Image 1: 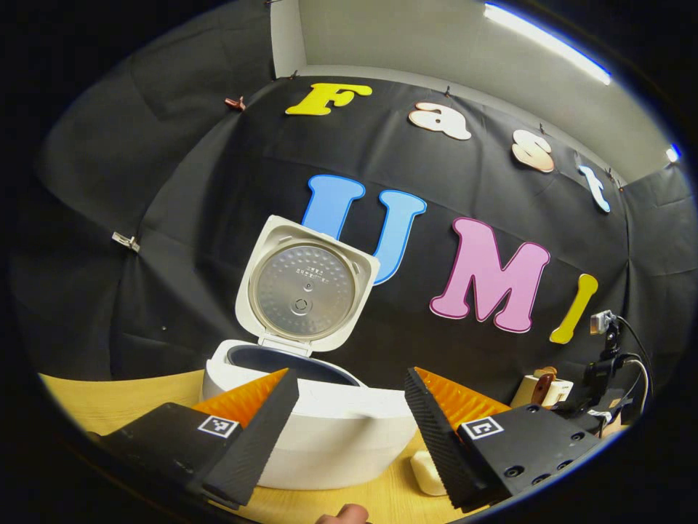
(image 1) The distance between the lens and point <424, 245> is 58 cm.
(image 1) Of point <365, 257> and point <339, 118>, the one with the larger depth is point <339, 118>.
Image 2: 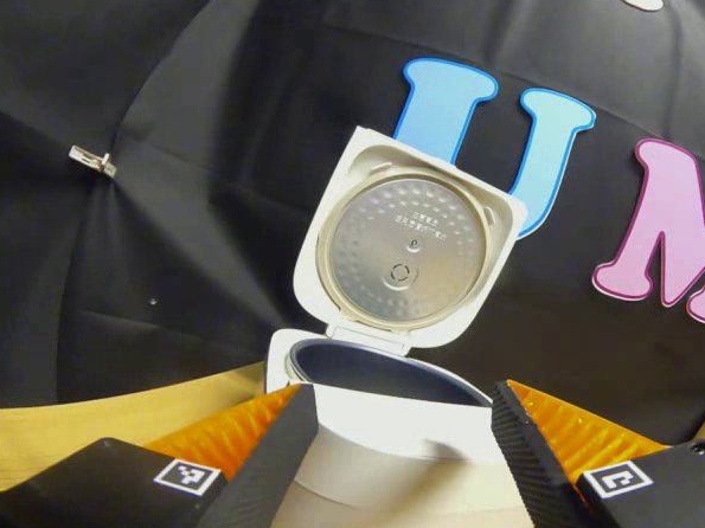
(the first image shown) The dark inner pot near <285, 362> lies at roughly 36 cm from the camera.
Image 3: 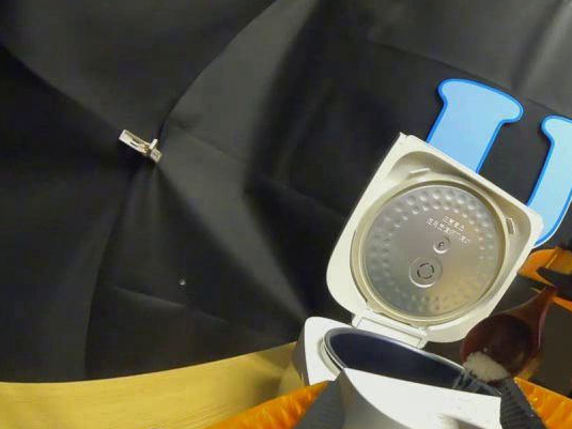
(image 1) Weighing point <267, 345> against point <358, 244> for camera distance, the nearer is point <267, 345>.
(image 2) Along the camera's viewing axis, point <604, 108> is 47 cm out.
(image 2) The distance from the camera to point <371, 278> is 43 cm.
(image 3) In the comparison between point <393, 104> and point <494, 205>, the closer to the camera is point <494, 205>.
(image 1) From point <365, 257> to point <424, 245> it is 22 cm.
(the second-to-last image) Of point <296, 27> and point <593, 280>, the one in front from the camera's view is point <593, 280>.
